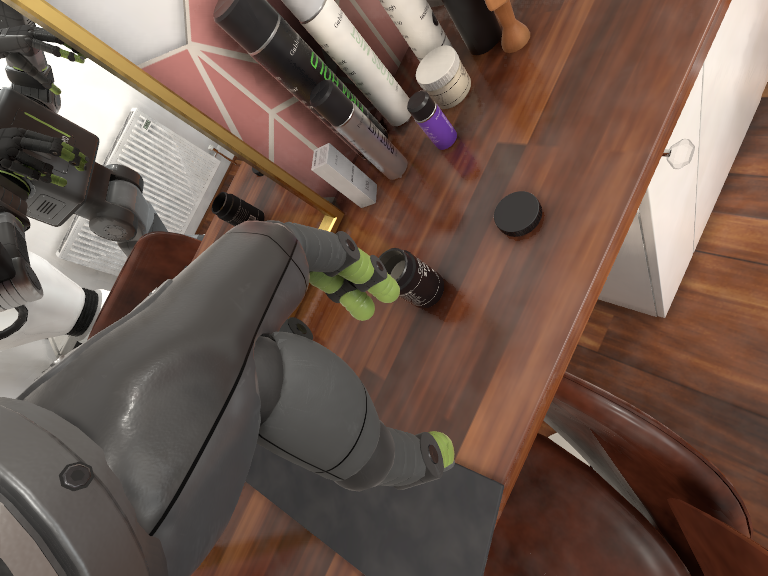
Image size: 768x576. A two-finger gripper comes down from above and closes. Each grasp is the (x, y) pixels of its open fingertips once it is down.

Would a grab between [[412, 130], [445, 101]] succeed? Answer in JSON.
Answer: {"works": true}

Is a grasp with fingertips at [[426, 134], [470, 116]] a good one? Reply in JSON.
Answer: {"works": false, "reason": "slips"}

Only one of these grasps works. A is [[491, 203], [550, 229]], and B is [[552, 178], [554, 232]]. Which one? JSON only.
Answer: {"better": "A", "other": "misses"}

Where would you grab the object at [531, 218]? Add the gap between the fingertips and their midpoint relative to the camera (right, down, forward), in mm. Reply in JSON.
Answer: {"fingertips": [[491, 234], [547, 196]], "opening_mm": 75, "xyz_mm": [161, -86, 475]}

